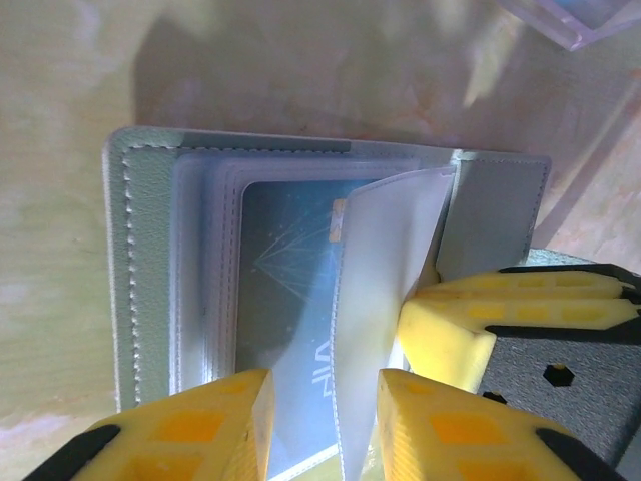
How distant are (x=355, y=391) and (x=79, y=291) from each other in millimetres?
80

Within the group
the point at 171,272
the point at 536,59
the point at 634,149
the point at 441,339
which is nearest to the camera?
the point at 171,272

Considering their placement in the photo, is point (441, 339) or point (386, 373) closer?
point (386, 373)

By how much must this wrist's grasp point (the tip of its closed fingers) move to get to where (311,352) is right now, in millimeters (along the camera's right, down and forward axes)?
(-3, 0, 10)

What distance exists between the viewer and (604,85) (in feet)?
0.575

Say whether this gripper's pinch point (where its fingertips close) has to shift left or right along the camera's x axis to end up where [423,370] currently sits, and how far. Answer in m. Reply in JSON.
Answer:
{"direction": "right", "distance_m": 0.030}

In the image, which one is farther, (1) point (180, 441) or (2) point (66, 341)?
(2) point (66, 341)

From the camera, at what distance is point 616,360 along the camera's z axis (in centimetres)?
8.5

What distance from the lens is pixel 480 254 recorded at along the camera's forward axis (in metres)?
0.147

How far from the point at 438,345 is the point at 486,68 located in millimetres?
90

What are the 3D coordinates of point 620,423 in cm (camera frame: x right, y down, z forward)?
(6.8, 4.1, 8.8)

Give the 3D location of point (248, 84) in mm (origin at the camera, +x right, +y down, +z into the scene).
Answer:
(-16, -34, 87)

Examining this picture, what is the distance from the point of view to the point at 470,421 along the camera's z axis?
0.224ft

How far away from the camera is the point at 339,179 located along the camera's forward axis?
9.2 centimetres

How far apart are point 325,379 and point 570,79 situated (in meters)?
0.152

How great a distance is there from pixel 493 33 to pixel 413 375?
10.9cm

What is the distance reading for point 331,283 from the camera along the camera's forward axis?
3.95 inches

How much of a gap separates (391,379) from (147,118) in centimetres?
7.3

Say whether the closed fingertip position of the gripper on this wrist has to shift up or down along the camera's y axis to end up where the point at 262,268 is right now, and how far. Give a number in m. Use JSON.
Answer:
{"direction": "up", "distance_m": 0.024}

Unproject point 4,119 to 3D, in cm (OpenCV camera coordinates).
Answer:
(-5.3, -2.0, 6.6)

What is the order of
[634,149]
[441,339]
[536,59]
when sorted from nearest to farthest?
1. [441,339]
2. [536,59]
3. [634,149]

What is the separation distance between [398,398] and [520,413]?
0.069 ft

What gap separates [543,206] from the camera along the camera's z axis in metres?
0.179

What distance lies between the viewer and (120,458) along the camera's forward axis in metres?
0.057

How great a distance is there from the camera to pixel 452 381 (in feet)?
0.348

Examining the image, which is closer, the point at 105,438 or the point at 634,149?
the point at 105,438

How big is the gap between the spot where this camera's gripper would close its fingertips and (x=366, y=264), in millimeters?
28
